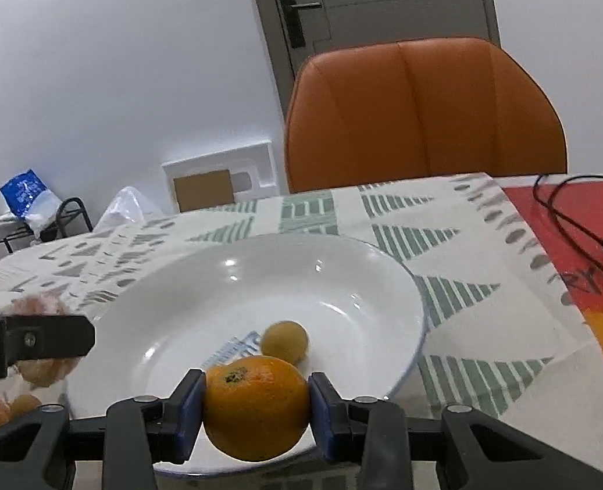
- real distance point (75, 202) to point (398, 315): 194 centimetres.
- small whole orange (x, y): (256, 407)
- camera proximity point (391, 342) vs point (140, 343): Point (391, 342).
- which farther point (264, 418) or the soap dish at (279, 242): Not in view.
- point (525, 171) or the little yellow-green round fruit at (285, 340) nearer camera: The little yellow-green round fruit at (285, 340).
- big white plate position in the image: (340, 288)
